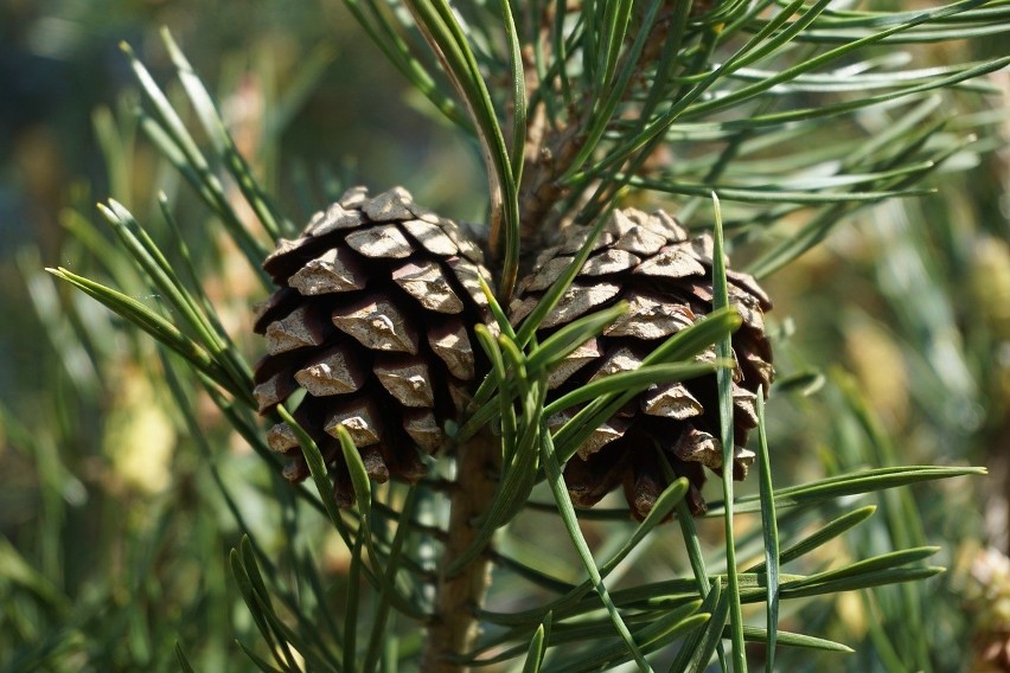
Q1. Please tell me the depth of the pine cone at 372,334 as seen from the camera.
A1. around 23 cm

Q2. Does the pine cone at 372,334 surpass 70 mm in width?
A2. no

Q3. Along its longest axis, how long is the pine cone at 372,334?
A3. around 5 cm

